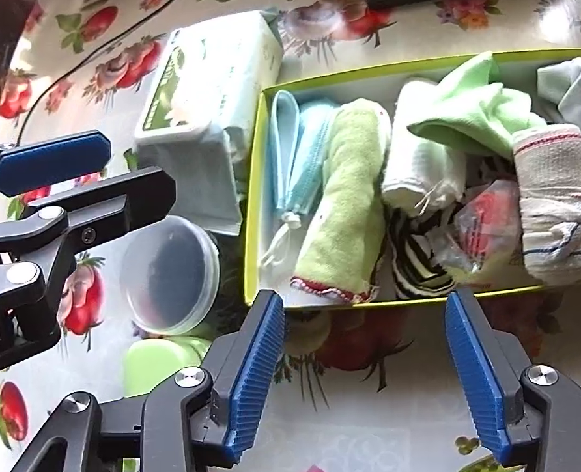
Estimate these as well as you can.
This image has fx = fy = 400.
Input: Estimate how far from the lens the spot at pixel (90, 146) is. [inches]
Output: roughly 6.2 in
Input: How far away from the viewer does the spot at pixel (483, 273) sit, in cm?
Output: roughly 18.9 cm
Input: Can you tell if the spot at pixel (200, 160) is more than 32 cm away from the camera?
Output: no
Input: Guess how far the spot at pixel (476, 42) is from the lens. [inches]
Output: roughly 10.3 in
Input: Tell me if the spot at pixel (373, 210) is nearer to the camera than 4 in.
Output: no
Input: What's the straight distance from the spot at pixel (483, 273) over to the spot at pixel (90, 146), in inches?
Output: roughly 7.8 in
